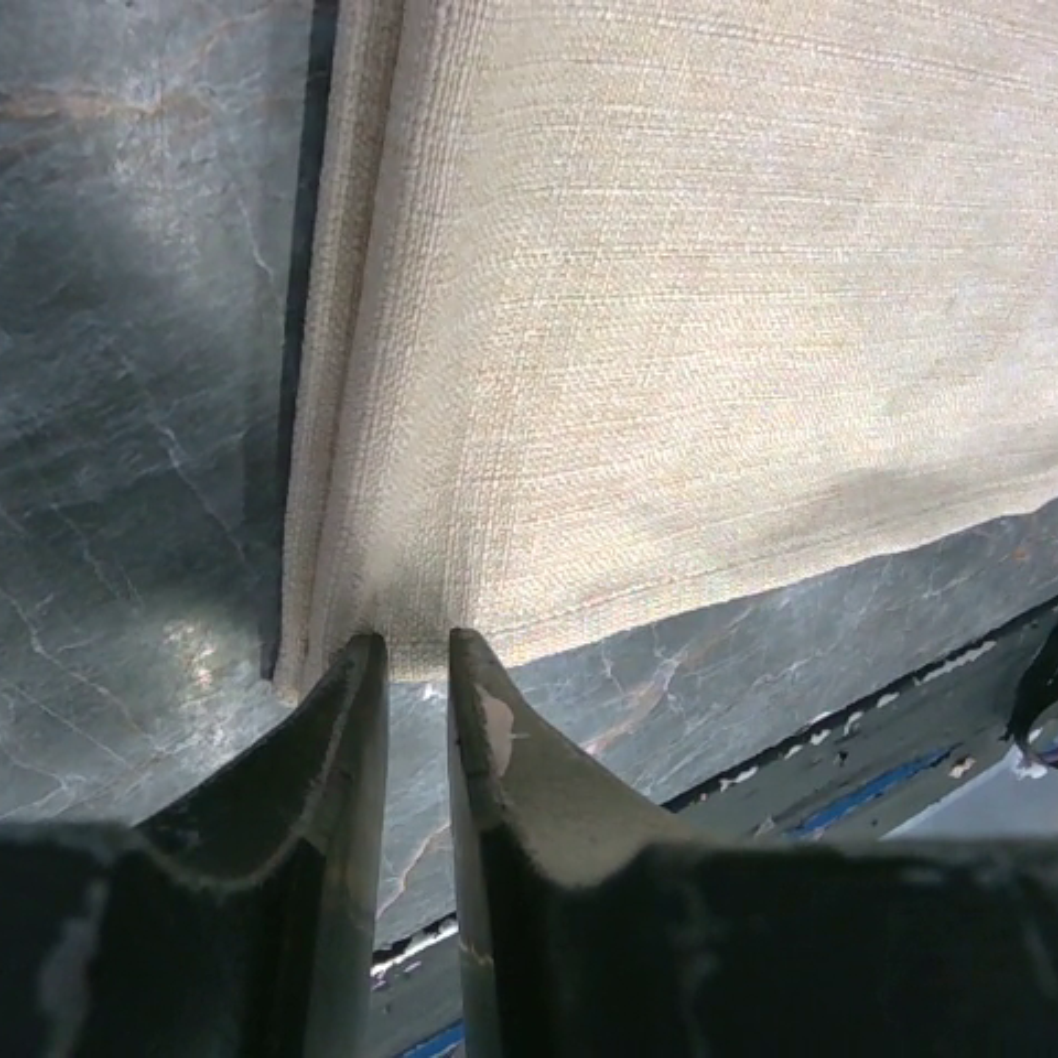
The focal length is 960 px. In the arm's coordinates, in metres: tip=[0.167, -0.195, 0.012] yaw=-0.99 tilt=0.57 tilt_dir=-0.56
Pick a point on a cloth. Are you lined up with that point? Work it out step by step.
Cloth: at (774, 265)
Spot straight below the gripper: (388, 623)
Gap right in the picture ≈ 0.071 m
Gap up in the picture ≈ 0.047 m
Picture right, in the arm's axes = (cos(yaw), sin(yaw)) = (cos(-0.99), sin(-0.99)) = (0.549, -0.836)
Picture up, in the arm's axes = (-sin(yaw), cos(yaw)) = (0.836, 0.549)
Move = gap right · picture right + gap up · picture up = 0.071 · (0.549, -0.836) + 0.047 · (0.836, 0.549) = (0.078, -0.034) m
Target = tip + move = (0.167, -0.195) + (0.078, -0.034) = (0.245, -0.229) m
Length of the move = √(0.078² + (-0.034)²) = 0.085 m
Lined up (within 0.02 m)? 0.085 ≥ 0.02, so no
